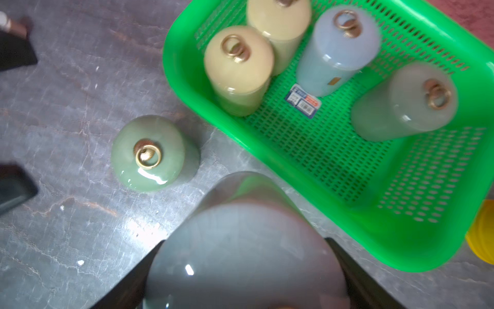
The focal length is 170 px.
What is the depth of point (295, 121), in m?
0.284
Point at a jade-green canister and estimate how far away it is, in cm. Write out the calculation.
Pixel: (155, 157)
Opposite edges: (144, 116), (163, 188)
Size in pixels = sqrt((163 - 144)^2 + (188 - 116)^2) = 74 px
True size: about 7.7 cm
Distance from the camera = focal length * true size / size in pixels = 170 * 7.7 / 74 = 17.7 cm
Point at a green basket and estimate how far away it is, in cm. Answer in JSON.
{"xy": [402, 191], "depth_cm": 24.1}
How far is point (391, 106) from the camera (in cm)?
20.6
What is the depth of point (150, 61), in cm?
29.1
